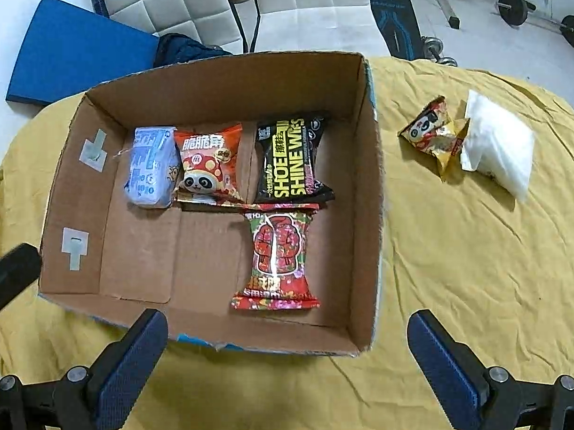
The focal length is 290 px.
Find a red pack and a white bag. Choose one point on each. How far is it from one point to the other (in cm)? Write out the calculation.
Red pack: pixel (276, 284), depth ≈ 27.0 cm
White bag: pixel (498, 144), depth ≈ 26.3 cm
Difference across the image ≈ 29.7 cm
Depth difference = 27.0 - 26.3 = 0.7 cm
Straight-line distance = √(difference across the image² + depth difference²) = √(29.7² + 0.7²) = 29.7 cm
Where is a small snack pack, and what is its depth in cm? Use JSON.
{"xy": [433, 134], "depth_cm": 28.4}
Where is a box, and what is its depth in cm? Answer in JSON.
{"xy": [114, 259], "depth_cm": 33.5}
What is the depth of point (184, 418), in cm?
27.9
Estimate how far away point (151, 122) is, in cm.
35.5
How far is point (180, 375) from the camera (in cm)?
29.2
